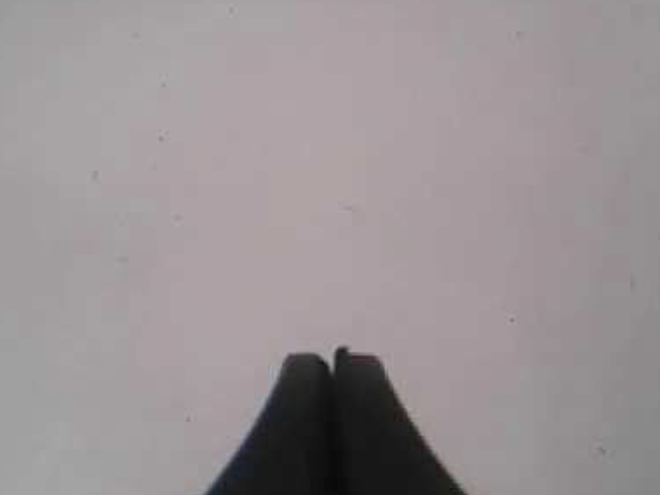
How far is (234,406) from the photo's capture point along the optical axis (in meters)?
0.321

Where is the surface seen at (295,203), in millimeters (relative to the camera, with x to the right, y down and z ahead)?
(-15, -19, 362)

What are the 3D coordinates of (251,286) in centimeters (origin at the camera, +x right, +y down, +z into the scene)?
(-3.1, 1.6, 34.4)

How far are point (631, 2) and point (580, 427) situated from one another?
21.3 cm

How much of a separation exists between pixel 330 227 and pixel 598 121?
0.130m

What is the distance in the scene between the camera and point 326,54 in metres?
0.400

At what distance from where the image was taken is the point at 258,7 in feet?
1.361

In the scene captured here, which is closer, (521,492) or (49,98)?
(521,492)

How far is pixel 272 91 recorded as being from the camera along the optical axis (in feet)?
1.280

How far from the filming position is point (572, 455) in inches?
12.24

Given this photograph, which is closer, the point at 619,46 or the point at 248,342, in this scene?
the point at 248,342

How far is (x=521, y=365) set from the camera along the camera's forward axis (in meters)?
0.327

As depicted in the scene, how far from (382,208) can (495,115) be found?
70mm

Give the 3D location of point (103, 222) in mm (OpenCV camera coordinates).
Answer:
(-95, -11, 359)

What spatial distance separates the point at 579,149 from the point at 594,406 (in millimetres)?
114

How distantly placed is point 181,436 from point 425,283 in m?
0.110

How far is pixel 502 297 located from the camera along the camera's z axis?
0.340 metres

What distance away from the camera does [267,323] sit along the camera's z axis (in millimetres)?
336

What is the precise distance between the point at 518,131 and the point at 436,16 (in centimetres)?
7.6

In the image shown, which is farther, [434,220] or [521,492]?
[434,220]

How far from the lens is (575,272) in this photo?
1.130 feet
